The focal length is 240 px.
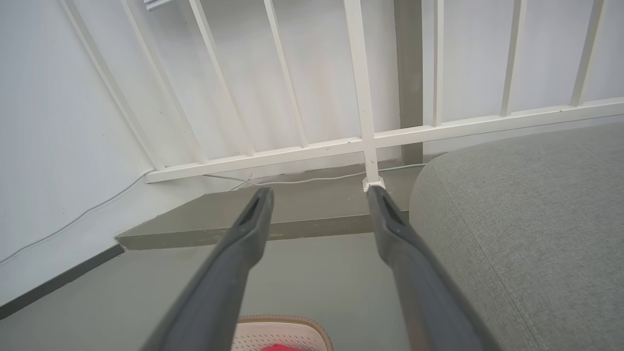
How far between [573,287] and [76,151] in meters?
1.174

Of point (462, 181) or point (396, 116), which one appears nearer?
point (462, 181)

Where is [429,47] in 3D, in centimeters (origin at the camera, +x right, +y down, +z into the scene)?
(37.9, -41.1, 75.1)

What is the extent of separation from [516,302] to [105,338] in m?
0.912

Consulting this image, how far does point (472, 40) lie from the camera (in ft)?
2.367

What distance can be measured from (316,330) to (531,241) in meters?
0.323

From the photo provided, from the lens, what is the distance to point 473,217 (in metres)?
0.290

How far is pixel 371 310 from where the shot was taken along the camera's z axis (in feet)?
1.734

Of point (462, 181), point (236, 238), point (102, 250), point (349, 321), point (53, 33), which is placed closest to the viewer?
point (236, 238)

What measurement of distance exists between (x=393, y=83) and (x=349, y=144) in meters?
0.336

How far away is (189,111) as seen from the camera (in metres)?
1.024

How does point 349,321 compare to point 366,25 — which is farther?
point 366,25

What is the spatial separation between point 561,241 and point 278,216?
0.682 m

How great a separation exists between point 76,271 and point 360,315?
1.060 metres

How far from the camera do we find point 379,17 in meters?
0.783

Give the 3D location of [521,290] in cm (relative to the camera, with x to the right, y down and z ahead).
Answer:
(18.6, 10.1, 20.3)

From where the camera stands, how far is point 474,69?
29.86 inches

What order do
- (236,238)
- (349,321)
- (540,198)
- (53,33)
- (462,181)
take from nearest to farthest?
(236,238) → (540,198) → (462,181) → (349,321) → (53,33)

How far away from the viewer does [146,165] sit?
91.0 centimetres

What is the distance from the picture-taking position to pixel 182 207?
1012mm

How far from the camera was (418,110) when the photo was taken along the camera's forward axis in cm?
84.3

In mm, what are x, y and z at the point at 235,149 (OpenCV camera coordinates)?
(-346, -120, 1093)
